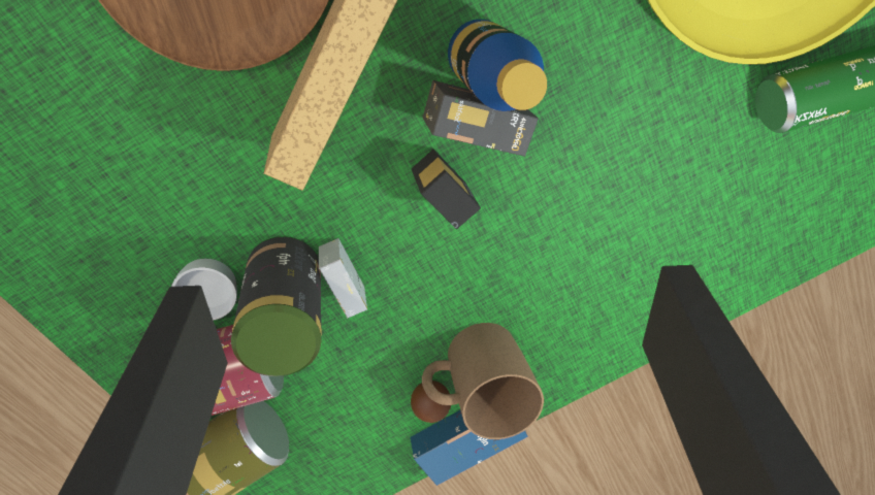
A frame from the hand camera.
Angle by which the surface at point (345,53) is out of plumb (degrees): 90
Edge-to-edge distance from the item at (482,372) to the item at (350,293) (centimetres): 9.7
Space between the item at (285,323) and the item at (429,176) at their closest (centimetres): 11.6
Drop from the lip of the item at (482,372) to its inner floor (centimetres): 8.6
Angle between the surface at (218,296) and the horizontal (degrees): 0
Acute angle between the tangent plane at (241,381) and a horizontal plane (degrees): 12
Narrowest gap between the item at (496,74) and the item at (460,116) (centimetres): 0.5
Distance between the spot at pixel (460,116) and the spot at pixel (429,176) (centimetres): 5.7
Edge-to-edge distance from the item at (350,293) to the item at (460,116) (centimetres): 13.4
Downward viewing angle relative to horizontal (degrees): 61
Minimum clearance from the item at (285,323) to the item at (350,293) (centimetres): 0.4
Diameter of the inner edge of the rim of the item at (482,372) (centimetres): 7.4
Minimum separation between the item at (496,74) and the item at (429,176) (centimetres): 6.3
